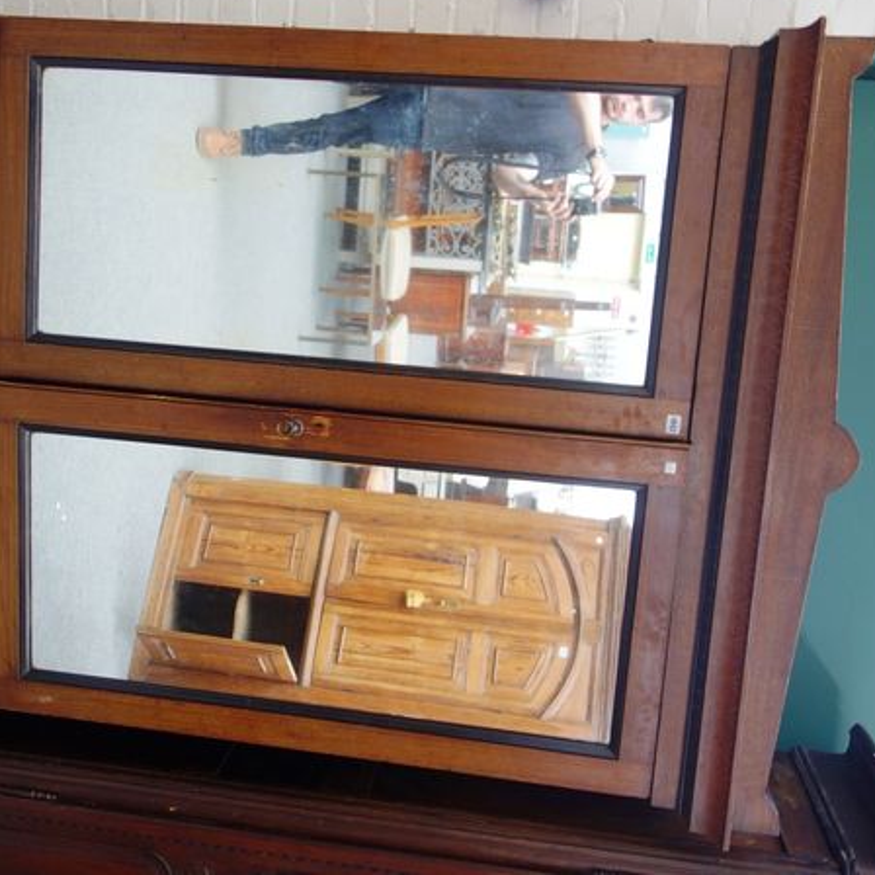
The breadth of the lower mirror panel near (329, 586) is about 0.5 meters.
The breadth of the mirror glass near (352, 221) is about 0.5 meters.
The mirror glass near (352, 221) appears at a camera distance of 3.1 meters.
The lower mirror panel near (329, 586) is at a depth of 3.2 meters.
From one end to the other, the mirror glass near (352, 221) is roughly 1.1 meters.
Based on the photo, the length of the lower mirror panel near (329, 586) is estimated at 1.1 meters.
